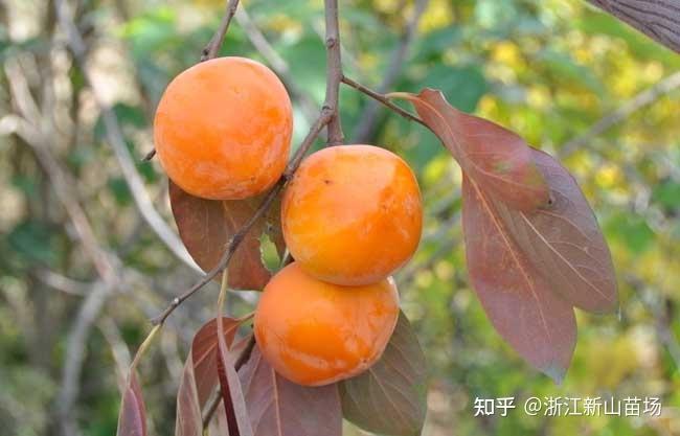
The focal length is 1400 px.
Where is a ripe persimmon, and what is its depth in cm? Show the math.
Location: (224, 129)
Opposite edges: (198, 196), (250, 60)
Size in pixels = √((250 - 198)² + (196 - 60)²) = 146 px
Actual size ≈ 6.2 cm
Depth = focal length · actual size / size in pixels = 1400 · 6.2 / 146 = 59.5 cm
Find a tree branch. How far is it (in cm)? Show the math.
Location: (253, 218)
Opposite edges: (155, 324), (331, 113)
Size in pixels = √((331 - 155)² + (324 - 113)²) = 275 px
Actual size ≈ 12.0 cm
Depth = focal length · actual size / size in pixels = 1400 · 12.0 / 275 = 61.1 cm
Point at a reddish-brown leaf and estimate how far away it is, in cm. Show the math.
Location: (515, 289)
Opposite edges: (465, 176), (563, 374)
Size in pixels = √((563 - 465)² + (374 - 176)²) = 221 px
Actual size ≈ 10.2 cm
Depth = focal length · actual size / size in pixels = 1400 · 10.2 / 221 = 64.6 cm
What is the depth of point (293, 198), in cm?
60.5
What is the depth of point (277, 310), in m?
0.613
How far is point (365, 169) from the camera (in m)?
0.596
